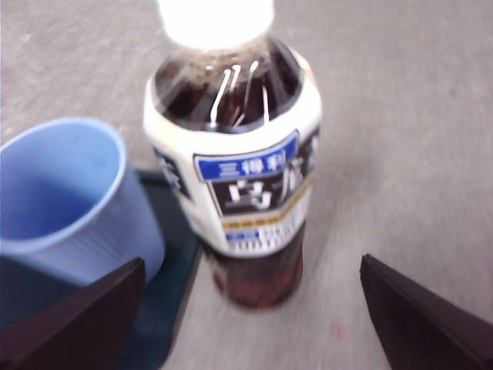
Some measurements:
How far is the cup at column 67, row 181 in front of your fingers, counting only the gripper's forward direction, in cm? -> Roughly 10.9cm.
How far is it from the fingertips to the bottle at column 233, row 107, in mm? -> Roughly 57mm.
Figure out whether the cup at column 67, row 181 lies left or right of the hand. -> Left.
